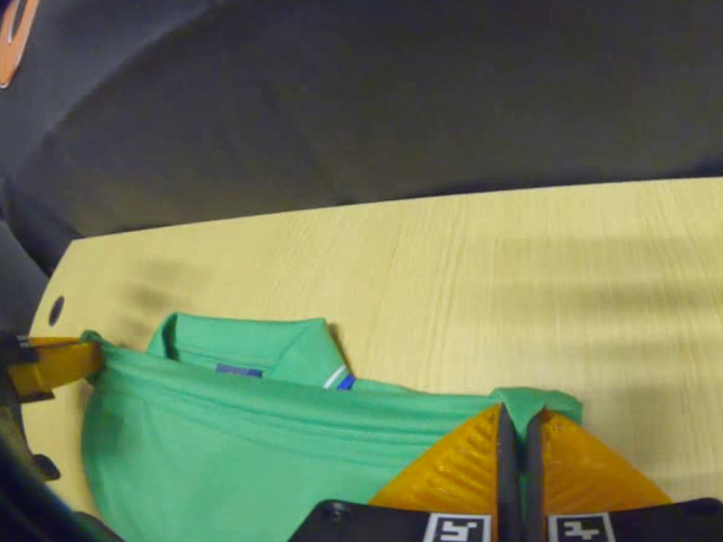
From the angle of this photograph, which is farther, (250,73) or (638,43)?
(250,73)

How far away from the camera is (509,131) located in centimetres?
19.7

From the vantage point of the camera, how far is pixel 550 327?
0.17m

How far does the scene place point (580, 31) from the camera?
0.13m

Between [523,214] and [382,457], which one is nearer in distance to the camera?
[382,457]

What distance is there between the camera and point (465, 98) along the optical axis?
0.610 ft

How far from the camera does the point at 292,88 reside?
0.21 meters

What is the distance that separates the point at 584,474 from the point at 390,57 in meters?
0.21

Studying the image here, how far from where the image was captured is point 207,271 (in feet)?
1.01

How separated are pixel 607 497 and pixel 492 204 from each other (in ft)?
0.67

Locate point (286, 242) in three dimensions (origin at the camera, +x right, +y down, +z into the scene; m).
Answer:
(-0.057, -0.022, 0.290)

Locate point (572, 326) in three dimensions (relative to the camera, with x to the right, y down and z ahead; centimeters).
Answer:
(9.4, 3.1, 16.0)

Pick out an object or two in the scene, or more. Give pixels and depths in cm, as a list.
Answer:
- collar [247,344]: 23.0 cm
- hem [294,399]: 18.6 cm

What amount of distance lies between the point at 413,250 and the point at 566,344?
111 millimetres

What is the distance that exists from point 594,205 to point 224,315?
257 mm

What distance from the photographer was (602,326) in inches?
6.02

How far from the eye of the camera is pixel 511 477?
0.09 metres
